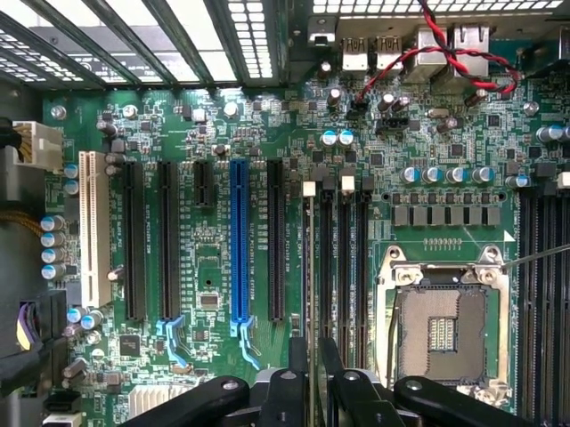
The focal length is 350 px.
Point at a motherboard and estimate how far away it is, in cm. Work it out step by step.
Pixel: (240, 221)
Endpoints: (53, 256), (519, 240)
Apparent size = sqrt((519 - 53)^2 + (256 - 240)^2) = 466 px
True size: about 26.7 cm
Depth = focal length * true size / apparent size = 350 * 26.7 / 466 = 20.1 cm
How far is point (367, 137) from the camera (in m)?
0.200
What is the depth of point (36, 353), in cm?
15.2
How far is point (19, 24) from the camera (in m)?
0.133
